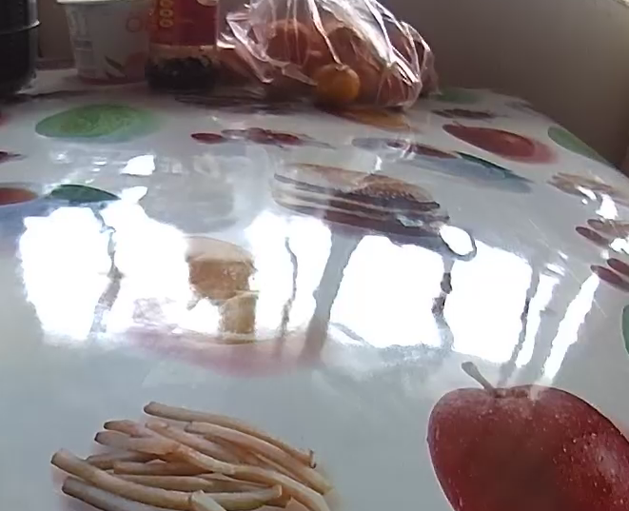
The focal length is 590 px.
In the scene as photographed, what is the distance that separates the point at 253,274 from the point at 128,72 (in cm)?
37.3

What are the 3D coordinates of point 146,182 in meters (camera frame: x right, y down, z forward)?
(-0.082, -0.039, 0.289)

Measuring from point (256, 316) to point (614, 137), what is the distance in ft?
2.497

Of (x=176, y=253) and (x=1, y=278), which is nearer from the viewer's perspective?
(x=1, y=278)

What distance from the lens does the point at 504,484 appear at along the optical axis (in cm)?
14.8

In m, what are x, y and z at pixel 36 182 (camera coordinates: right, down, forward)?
(-0.139, -0.044, 0.280)

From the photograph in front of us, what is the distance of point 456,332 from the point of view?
8.24 inches

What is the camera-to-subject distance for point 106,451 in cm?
13.3

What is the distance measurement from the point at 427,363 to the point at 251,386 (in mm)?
61

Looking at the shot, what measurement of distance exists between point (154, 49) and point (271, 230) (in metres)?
0.297

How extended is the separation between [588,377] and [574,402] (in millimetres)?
22

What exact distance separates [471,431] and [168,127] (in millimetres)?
291

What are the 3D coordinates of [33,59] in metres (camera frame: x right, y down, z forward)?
(-0.226, -0.186, 0.456)

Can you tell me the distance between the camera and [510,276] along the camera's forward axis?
26.2 cm

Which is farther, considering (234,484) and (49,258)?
(49,258)

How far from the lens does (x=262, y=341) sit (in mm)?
183

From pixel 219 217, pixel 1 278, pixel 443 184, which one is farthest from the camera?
pixel 443 184

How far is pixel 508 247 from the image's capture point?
290mm

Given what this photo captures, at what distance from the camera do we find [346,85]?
19.19 inches

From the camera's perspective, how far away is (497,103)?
0.628m

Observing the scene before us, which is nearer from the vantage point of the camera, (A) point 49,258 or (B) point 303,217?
(A) point 49,258

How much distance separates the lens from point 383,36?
20.20 inches

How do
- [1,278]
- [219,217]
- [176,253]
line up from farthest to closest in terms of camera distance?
[219,217], [176,253], [1,278]
